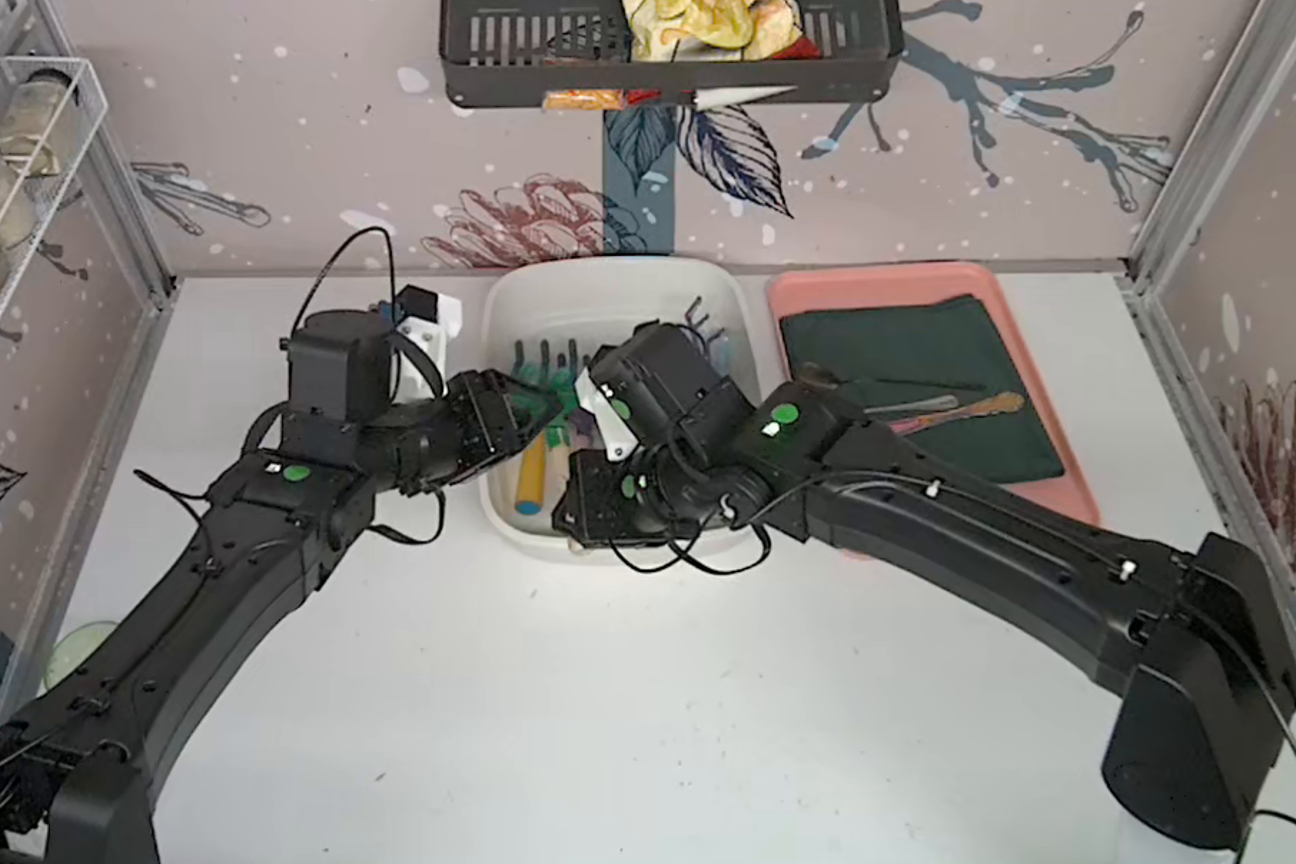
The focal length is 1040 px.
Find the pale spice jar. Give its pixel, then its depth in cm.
(36, 119), 86.9 cm
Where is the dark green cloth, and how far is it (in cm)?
(923, 342), 115.8 cm
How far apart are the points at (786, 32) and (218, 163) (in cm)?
65.7
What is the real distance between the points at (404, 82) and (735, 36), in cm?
39.0
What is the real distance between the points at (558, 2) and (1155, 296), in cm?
82.2
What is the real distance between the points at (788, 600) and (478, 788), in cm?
31.7
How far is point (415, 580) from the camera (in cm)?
97.8
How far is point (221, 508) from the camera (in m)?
0.594
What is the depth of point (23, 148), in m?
0.850
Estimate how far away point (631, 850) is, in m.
0.826
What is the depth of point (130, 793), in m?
0.422
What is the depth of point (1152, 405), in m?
1.114
